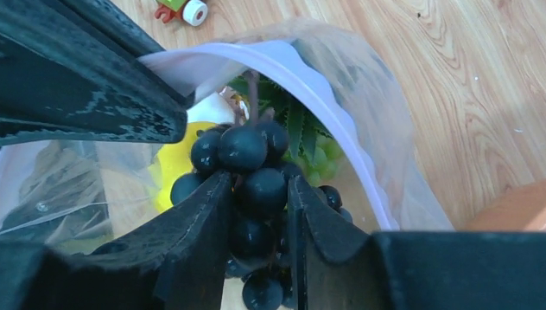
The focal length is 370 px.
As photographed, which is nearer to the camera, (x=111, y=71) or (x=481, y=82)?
(x=111, y=71)

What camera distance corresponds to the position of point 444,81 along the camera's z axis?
0.371 meters

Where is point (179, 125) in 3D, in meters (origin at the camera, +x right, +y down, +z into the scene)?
(-0.021, -0.007, 0.083)

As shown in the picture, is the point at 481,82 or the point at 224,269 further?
the point at 481,82

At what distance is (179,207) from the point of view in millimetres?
104

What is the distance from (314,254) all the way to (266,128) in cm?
8.5

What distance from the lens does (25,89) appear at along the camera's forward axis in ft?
0.221

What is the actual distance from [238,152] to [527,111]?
345 mm

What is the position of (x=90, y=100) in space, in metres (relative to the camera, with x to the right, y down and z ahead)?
(-0.036, -0.011, 0.072)

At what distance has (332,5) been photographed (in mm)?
398

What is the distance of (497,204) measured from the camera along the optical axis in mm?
318

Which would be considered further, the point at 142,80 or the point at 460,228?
the point at 460,228

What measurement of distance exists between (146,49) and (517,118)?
388mm

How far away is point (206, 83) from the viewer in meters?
0.088

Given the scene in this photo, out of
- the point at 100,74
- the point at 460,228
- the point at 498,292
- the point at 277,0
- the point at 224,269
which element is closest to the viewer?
the point at 498,292

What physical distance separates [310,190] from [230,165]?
0.121 feet

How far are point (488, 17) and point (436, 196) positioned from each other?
7.88 inches

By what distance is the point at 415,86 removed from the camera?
1.223ft

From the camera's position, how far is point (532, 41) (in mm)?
371

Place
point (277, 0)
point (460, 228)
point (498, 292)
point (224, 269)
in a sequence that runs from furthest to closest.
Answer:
point (277, 0) → point (460, 228) → point (224, 269) → point (498, 292)

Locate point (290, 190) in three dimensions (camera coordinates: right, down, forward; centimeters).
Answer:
(0.6, 1.2, 12.7)

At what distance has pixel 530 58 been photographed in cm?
36.8

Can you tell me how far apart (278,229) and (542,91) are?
355mm
